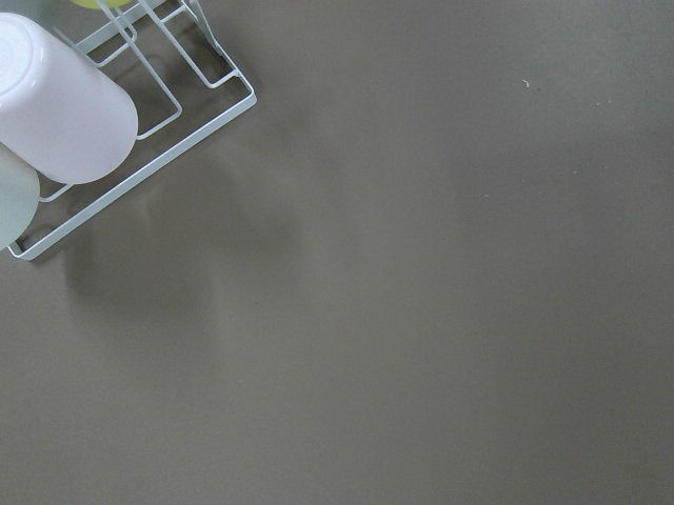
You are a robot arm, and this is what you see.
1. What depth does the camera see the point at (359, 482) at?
Roughly 0.356 meters.
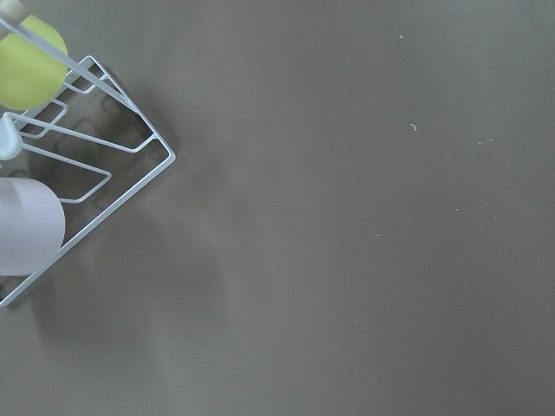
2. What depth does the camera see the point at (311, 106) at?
Roughly 0.384 meters.
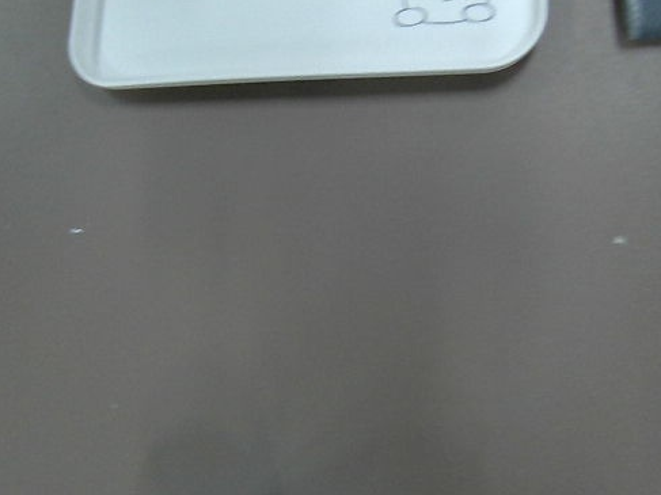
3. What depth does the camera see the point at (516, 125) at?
Roughly 0.366 meters.
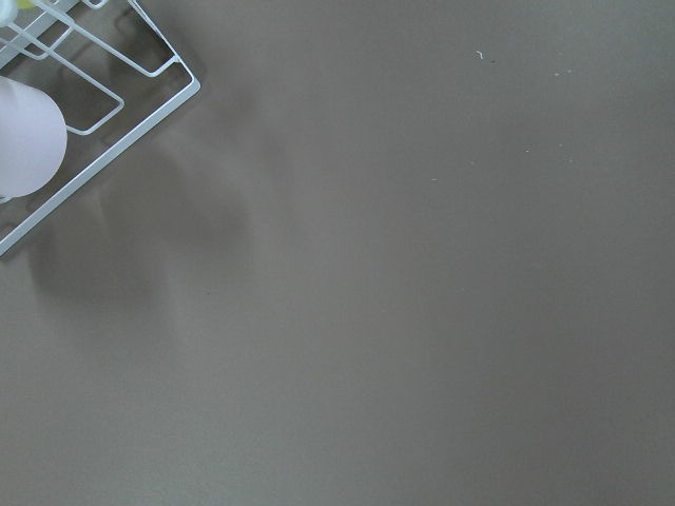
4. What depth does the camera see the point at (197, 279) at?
Roughly 0.400 meters.
